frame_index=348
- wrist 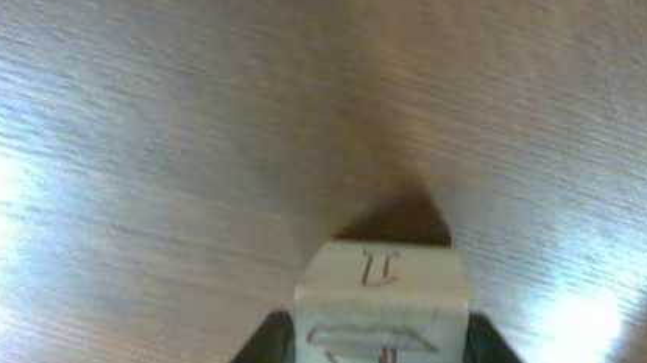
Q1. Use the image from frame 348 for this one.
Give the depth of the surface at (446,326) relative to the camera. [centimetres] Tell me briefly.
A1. It's 8.3 cm away.

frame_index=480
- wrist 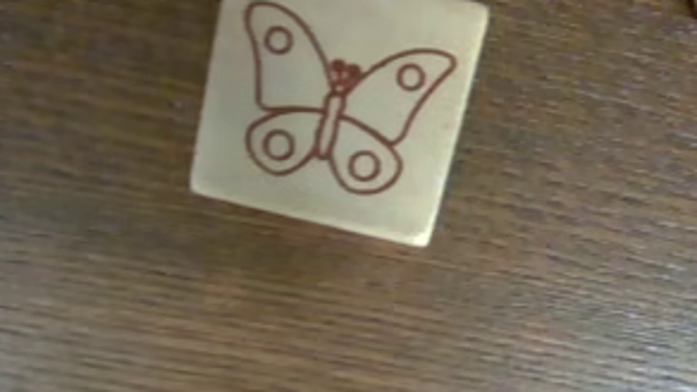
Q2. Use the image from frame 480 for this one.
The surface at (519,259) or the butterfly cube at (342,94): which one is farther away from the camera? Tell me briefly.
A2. I'd go with the surface at (519,259).

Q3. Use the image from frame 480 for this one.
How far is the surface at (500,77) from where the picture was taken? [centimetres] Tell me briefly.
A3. Maybe 12.3 cm.

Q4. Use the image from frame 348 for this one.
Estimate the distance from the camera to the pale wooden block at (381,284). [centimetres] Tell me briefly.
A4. Looks like 8.9 cm.

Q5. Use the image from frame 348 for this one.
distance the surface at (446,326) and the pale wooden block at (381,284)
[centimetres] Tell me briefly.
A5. 1.3 cm

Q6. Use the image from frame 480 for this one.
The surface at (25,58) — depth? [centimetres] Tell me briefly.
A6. Somewhere near 12.7 cm.

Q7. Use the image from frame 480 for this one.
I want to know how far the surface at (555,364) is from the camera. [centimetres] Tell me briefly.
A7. 12.9 cm from the camera.

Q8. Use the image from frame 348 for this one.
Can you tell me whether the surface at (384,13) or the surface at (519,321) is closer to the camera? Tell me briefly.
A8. The surface at (384,13) is in front.

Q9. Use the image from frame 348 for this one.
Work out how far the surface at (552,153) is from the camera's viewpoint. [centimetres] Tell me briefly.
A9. The depth is 10.2 cm.

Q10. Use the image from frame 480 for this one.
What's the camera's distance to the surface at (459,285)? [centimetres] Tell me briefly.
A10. Close to 12.8 cm.

